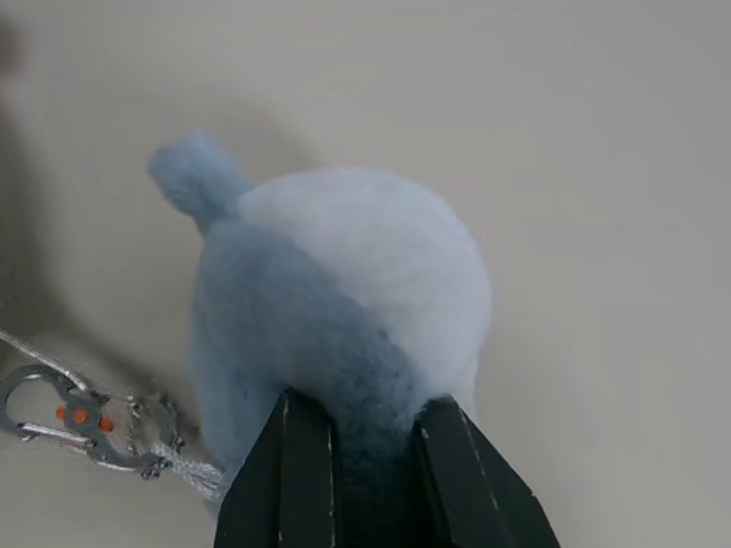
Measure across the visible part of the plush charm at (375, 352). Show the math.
Real size ≈ 5.1 cm
Endpoints: (193, 389), (488, 330)
Size in the image = √((488 - 193)² + (389 - 330)²) = 301 px
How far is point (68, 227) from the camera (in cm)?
15.0
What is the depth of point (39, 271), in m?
0.14
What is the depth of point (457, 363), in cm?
8.3
